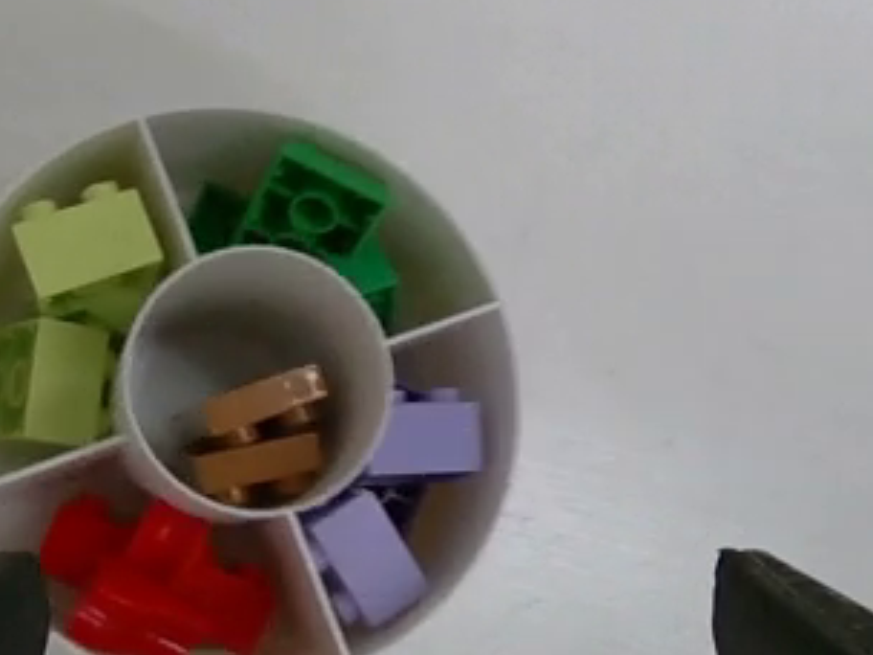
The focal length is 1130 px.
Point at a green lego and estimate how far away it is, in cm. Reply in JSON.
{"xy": [35, 386], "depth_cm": 28.9}
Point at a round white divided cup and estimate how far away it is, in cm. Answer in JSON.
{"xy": [245, 314], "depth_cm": 29.1}
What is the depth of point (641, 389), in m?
0.425
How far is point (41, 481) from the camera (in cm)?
28.5
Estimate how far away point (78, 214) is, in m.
0.278
